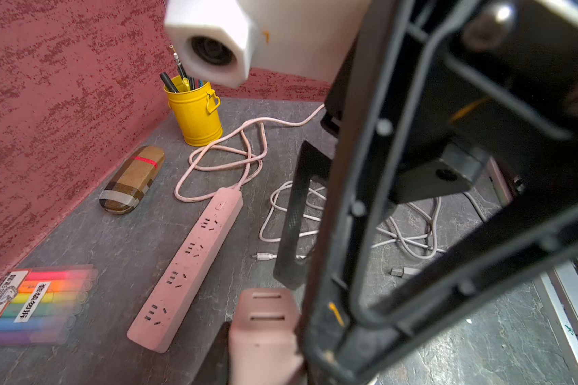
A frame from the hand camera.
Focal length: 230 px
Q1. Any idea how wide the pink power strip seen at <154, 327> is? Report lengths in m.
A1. Something like 0.049 m.

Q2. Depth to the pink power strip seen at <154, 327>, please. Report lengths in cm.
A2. 25.8 cm.

